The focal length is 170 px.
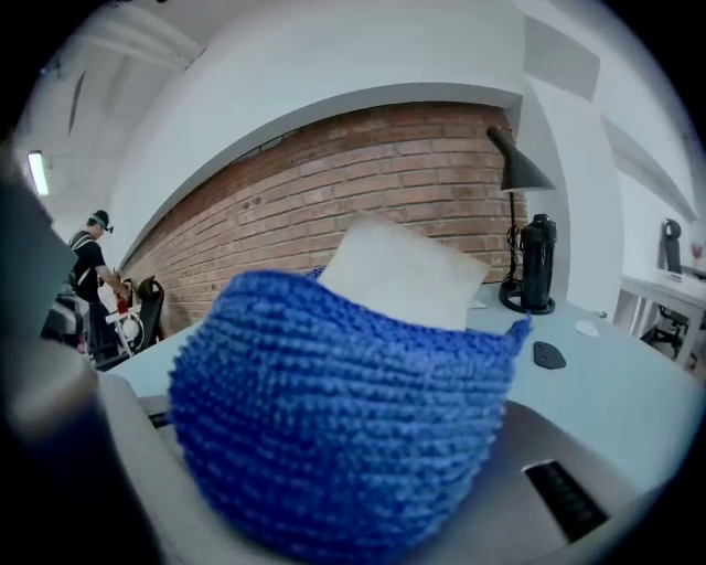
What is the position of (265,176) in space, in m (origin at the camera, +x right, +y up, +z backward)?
(-0.369, 0.448, -0.597)

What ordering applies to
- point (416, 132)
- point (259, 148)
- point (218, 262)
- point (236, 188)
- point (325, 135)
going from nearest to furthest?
point (416, 132) → point (325, 135) → point (259, 148) → point (236, 188) → point (218, 262)

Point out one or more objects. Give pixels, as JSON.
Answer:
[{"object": "cloth", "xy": [341, 419]}]

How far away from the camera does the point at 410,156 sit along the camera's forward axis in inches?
18.34

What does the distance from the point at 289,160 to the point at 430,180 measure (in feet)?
1.75

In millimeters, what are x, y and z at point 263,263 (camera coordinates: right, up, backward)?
(-395, 80, -690)

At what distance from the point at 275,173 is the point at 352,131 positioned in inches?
13.63

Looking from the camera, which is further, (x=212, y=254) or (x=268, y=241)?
(x=212, y=254)

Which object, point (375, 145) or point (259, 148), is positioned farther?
point (259, 148)

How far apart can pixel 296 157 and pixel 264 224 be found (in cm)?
30.6

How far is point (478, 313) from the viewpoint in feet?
1.07

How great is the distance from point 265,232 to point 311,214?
0.23 meters

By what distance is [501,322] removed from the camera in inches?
10.66

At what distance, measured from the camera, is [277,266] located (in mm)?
675

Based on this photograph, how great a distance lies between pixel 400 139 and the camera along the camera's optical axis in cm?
45.8

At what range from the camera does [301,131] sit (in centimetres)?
51.8

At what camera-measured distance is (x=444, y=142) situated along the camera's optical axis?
1.399 ft

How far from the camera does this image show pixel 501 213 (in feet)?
1.42
